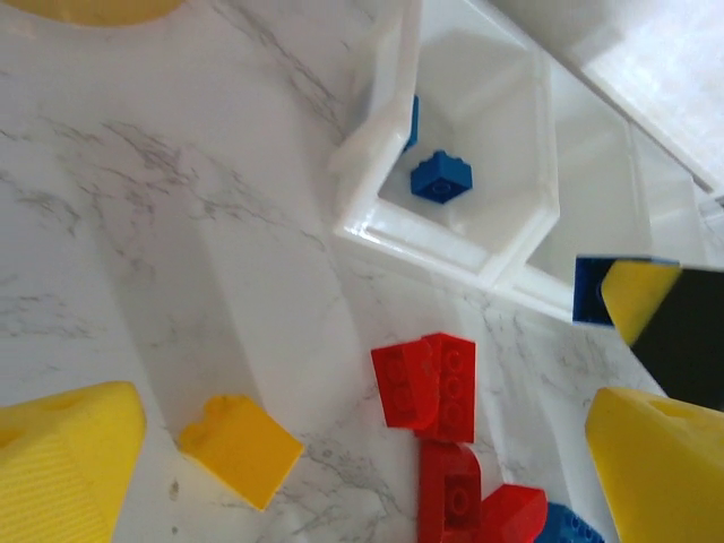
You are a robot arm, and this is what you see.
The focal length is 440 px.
Query: To give the red lego at (448, 514) more sideways clearance from the yellow lego at (238, 441), which way should the red lego at (448, 514) be slid in the image, left or right?
Result: right
Query: If a vertical line is drawn on the image halfway between the yellow lego at (238, 441) and the red lego at (448, 514), is the red lego at (448, 514) to its left or right?
Result: right
